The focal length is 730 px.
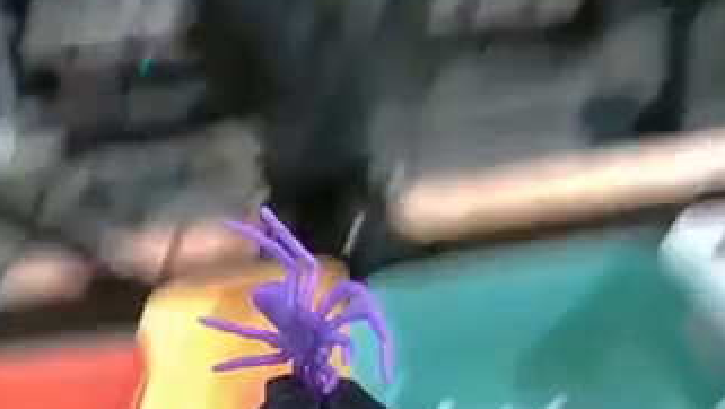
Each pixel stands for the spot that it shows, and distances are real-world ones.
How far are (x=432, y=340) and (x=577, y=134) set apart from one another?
2.327 m

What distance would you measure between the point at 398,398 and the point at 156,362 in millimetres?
168

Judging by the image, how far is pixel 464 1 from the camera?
234mm

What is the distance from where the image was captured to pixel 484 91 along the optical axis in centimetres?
323.5

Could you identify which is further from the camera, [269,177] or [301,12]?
[269,177]

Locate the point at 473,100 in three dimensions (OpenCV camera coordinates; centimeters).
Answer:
(43.4, -41.6, 315.6)

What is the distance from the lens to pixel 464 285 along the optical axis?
1.604ft

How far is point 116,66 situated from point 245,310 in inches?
12.57

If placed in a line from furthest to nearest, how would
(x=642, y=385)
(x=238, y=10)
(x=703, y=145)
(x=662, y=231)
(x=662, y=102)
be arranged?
(x=662, y=102) → (x=703, y=145) → (x=662, y=231) → (x=642, y=385) → (x=238, y=10)

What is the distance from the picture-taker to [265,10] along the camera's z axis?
0.189m

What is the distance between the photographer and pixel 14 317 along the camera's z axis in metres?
0.636

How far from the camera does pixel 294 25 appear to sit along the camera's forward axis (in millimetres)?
187

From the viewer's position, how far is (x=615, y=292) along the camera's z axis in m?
0.493

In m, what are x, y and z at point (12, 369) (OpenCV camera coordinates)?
(-0.255, 0.119, 0.496)

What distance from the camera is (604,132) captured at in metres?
2.681

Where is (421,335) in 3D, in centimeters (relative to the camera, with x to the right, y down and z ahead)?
(3.8, 8.9, 50.0)

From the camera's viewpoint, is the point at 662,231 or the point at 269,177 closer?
the point at 269,177

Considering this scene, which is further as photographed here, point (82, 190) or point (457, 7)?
point (82, 190)

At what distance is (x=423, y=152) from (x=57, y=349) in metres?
2.250

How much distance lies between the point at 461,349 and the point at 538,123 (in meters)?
2.433

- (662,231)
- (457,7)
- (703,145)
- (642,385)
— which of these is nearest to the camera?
(457,7)

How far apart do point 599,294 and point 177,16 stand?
36.7cm

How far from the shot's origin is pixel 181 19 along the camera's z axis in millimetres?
212
